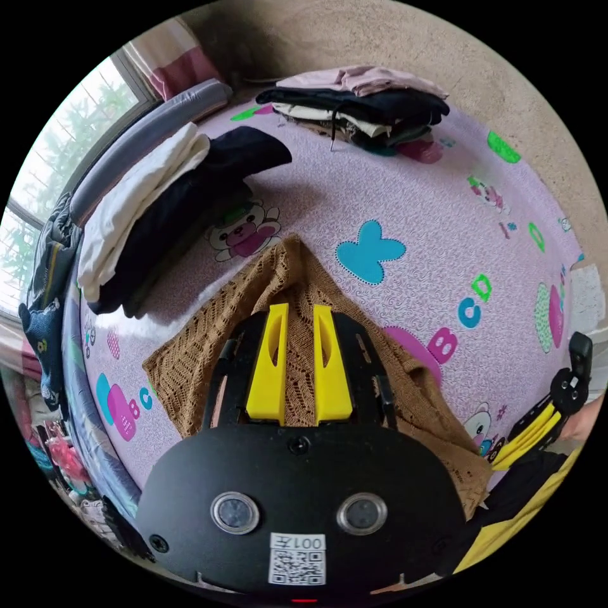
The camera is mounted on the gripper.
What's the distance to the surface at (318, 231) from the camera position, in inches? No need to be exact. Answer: 10 inches
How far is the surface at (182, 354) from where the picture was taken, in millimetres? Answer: 213 millimetres
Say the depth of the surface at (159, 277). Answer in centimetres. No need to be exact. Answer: 28 centimetres
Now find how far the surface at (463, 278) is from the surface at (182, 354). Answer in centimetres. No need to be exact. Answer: 44 centimetres
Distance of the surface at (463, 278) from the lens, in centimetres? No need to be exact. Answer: 21 centimetres
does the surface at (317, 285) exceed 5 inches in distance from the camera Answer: Yes
